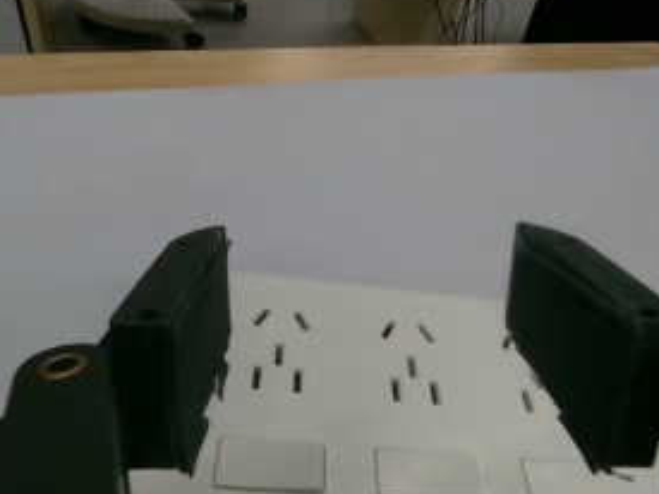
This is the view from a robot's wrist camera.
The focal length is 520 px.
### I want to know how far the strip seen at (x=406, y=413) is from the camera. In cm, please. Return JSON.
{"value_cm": 16.2}

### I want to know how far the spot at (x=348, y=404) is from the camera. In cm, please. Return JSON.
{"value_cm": 16.1}

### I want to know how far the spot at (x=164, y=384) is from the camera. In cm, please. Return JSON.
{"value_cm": 7.0}

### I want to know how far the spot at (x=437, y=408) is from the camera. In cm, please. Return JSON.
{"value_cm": 16.5}

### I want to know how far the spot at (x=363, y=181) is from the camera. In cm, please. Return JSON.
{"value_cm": 28.7}

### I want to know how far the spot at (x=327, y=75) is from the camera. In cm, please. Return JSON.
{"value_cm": 40.5}

